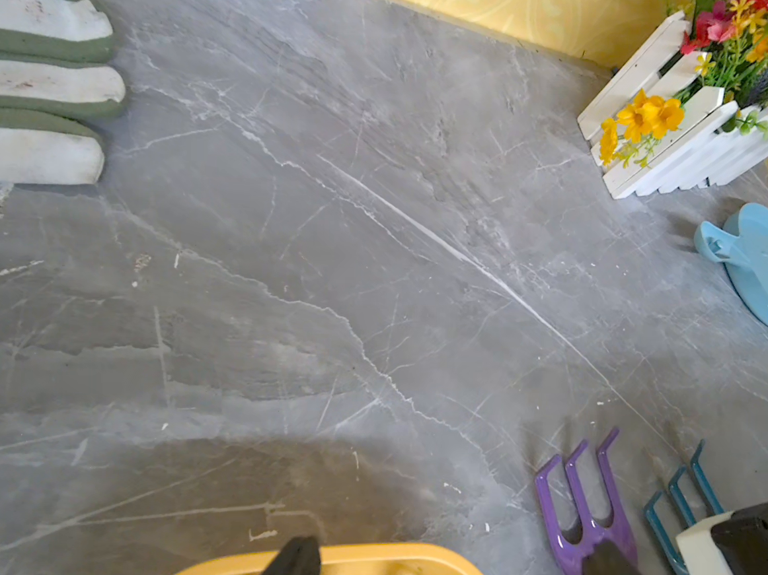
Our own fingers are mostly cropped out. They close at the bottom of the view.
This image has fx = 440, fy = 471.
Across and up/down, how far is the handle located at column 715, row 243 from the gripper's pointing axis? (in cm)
right 26.0 / down 4.8
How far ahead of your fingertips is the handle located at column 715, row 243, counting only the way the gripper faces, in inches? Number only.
13.5
